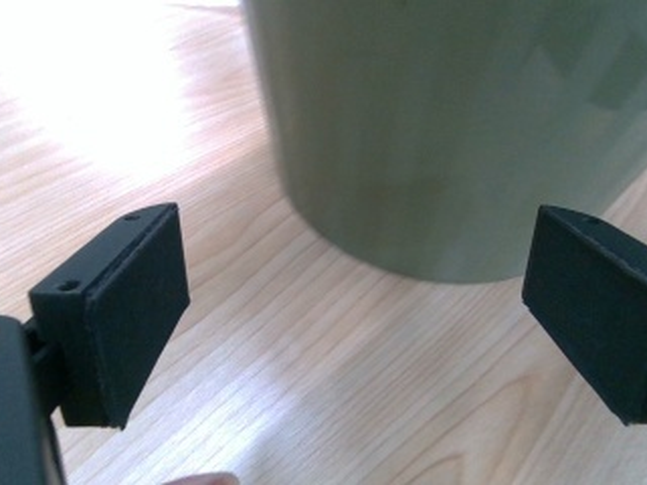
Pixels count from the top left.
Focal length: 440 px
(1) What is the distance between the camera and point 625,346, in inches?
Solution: 2.9 in
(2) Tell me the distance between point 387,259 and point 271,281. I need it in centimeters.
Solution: 4.9 cm
